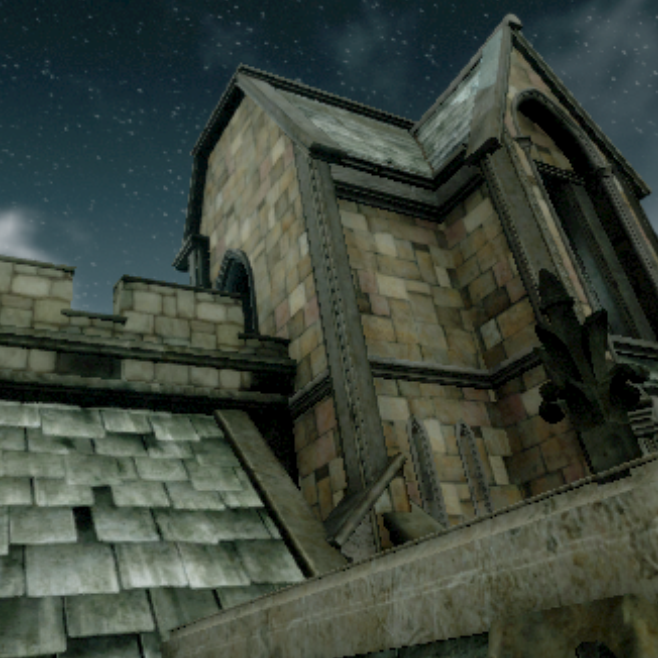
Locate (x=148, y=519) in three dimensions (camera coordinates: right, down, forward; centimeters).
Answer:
(-213, 217, 772)

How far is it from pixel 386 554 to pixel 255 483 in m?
5.57

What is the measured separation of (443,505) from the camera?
31.9 ft

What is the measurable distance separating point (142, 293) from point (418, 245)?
520 cm

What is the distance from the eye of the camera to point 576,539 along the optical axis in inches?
102

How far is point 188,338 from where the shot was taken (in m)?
10.9

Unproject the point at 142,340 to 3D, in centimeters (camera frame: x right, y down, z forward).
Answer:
(-305, 13, 1036)

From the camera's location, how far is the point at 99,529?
7.27 meters

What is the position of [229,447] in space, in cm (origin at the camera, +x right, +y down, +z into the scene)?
(-153, 171, 988)

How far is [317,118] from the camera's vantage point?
13962 millimetres

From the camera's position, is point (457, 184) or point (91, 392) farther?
point (457, 184)

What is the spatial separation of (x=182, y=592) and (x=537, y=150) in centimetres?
1113

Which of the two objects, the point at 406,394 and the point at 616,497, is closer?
the point at 616,497

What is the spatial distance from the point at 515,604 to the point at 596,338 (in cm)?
112

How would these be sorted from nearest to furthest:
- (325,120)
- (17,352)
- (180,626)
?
(180,626), (17,352), (325,120)

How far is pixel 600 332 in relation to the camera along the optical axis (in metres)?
2.82

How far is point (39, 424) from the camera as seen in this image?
8.75 meters

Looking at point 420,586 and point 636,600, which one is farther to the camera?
point 420,586

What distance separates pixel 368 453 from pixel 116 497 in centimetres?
338

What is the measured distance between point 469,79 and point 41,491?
41.8ft

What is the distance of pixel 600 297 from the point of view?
499 inches

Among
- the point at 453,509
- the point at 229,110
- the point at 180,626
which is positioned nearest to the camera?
the point at 180,626

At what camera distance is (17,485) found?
7476mm
